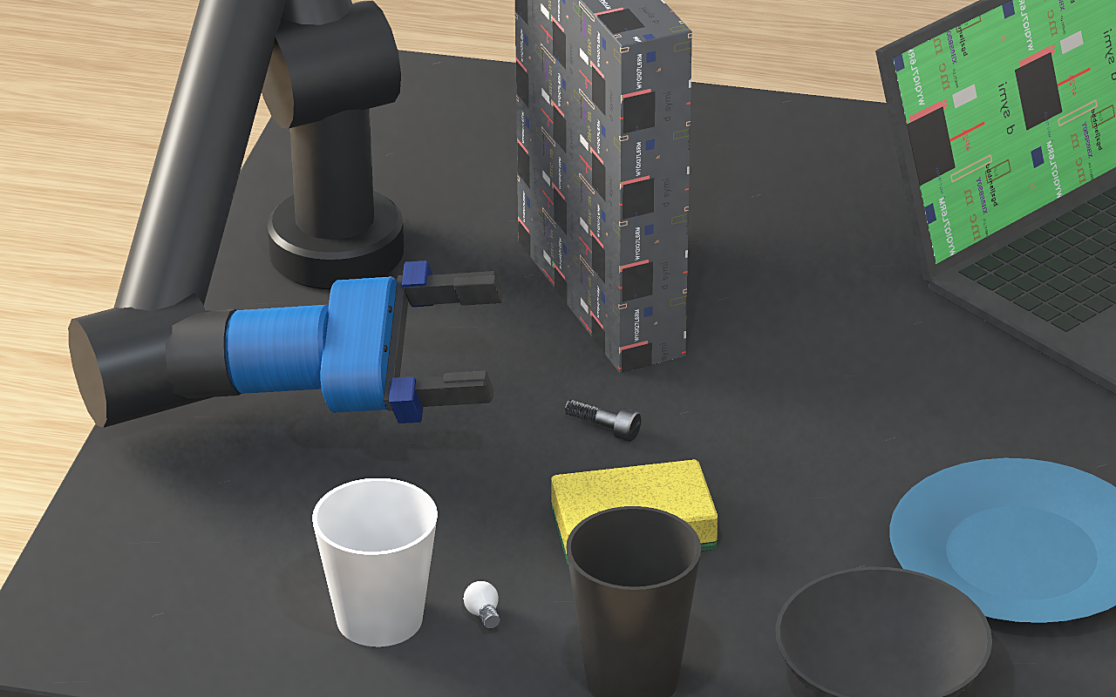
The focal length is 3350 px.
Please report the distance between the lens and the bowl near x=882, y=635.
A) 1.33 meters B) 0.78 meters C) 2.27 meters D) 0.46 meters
C

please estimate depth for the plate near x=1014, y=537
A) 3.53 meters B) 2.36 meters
B

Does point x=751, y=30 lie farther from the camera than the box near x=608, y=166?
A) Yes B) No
A

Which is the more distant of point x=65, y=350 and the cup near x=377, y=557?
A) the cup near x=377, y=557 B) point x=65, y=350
B

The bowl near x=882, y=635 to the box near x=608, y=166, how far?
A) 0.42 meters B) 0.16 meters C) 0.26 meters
A

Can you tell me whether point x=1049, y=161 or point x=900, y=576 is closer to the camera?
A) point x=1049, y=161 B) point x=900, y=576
B

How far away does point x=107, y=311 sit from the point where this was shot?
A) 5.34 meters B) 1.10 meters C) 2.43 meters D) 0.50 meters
C

